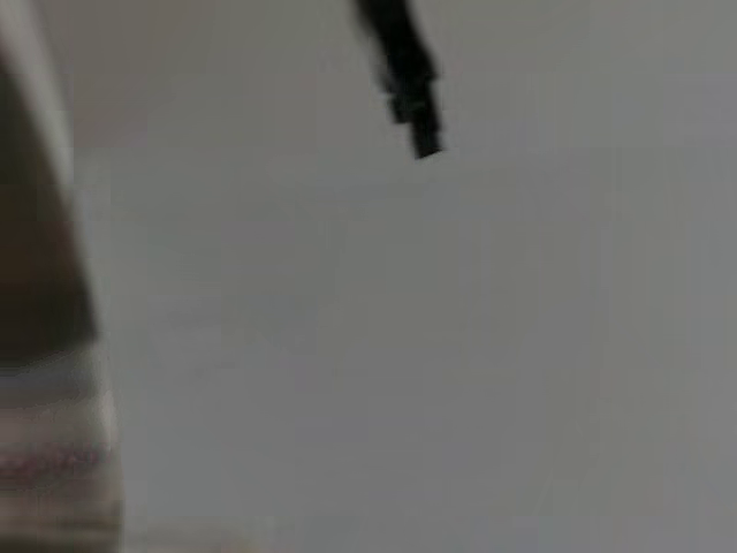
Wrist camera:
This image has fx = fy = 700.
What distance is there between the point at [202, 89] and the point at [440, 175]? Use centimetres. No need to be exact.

approximately 14 centimetres

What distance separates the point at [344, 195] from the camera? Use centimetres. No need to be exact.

approximately 40 centimetres

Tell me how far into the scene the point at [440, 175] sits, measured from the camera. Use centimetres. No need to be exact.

approximately 41 centimetres

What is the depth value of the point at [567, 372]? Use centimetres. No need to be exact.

approximately 44 centimetres

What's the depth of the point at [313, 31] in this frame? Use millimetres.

approximately 379 millimetres

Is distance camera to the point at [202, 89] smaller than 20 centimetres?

no

